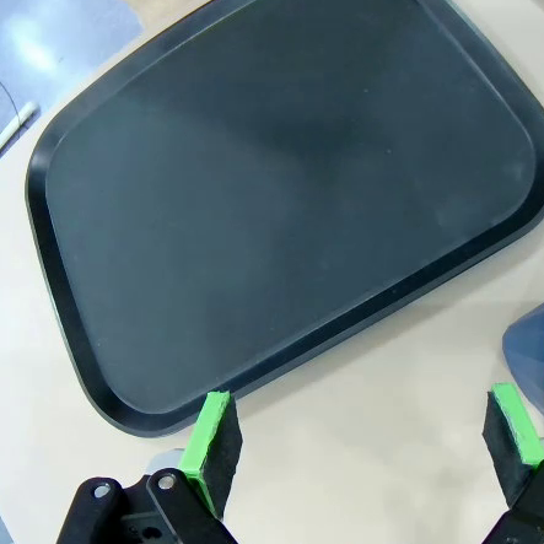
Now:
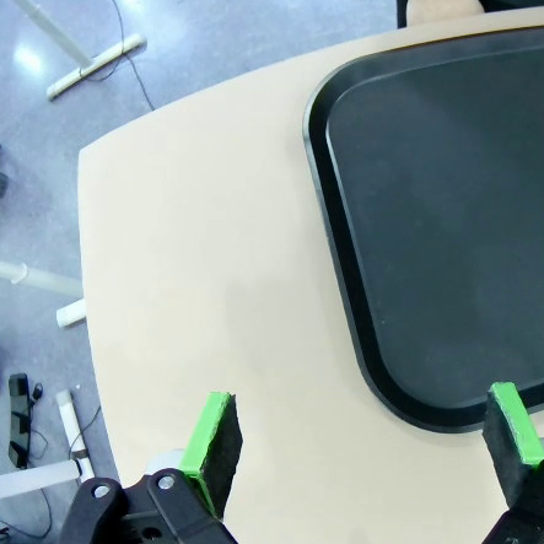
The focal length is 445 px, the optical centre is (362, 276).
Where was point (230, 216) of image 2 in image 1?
[2, 282]
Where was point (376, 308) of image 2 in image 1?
[92, 333]
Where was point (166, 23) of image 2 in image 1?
[52, 85]
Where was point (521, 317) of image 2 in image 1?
[205, 310]
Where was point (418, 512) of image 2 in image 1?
hidden
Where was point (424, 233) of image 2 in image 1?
[115, 254]
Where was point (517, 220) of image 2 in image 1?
[190, 213]
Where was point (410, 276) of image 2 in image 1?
[110, 297]
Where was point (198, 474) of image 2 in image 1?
on the gripper
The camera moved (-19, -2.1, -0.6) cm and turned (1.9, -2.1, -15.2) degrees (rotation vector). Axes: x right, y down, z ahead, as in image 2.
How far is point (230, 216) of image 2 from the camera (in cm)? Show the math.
Same point in image 1: (2, 282)
Lens distortion: too large to triangulate
Depth ≈ 30.4 cm
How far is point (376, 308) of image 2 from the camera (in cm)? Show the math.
Same point in image 1: (92, 333)
Lens distortion: too large to triangulate
Depth ≈ 27.9 cm
